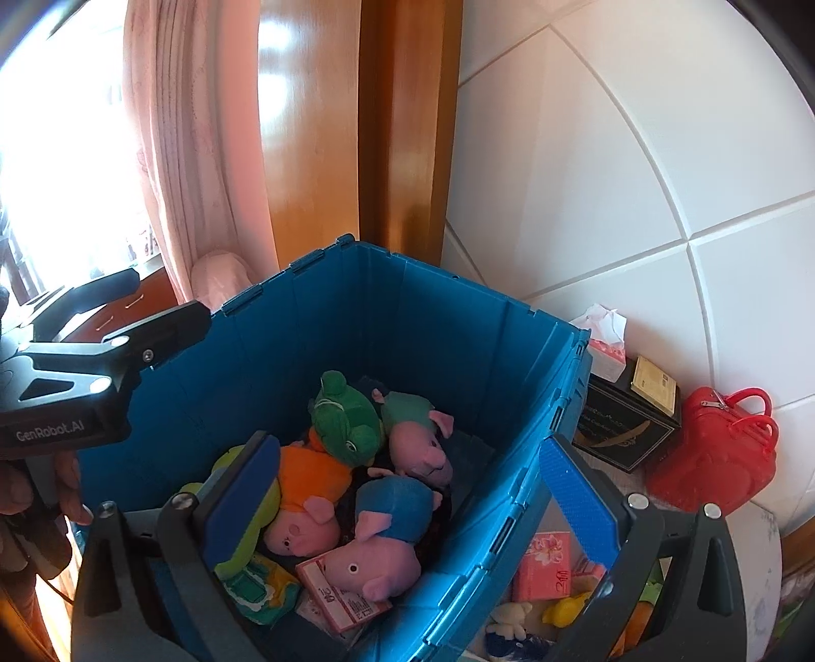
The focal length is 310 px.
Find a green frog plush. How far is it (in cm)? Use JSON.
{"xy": [347, 423], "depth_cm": 39.8}
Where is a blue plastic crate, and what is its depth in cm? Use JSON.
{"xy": [438, 326], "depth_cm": 47.9}
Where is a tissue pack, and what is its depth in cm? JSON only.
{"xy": [606, 341], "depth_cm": 42.7}
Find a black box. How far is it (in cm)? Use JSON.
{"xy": [627, 428], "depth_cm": 44.6}
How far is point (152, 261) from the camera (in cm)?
101.4
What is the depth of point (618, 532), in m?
0.060
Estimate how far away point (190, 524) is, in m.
0.062
